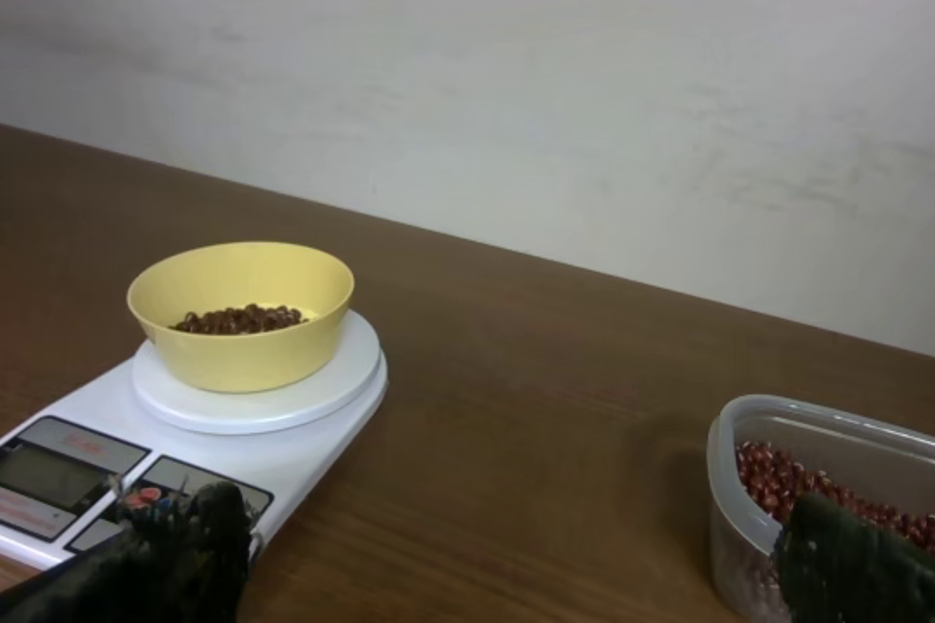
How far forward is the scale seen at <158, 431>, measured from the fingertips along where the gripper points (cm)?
17.1
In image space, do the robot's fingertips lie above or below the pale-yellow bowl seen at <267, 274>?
Below
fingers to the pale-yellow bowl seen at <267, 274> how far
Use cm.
33.5
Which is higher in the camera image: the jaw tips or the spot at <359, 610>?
The jaw tips
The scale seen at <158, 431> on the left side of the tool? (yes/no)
Yes
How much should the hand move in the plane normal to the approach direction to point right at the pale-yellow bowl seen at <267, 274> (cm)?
left by 17.3, down by 6.3
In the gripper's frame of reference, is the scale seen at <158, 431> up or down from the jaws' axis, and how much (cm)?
down by 11.2
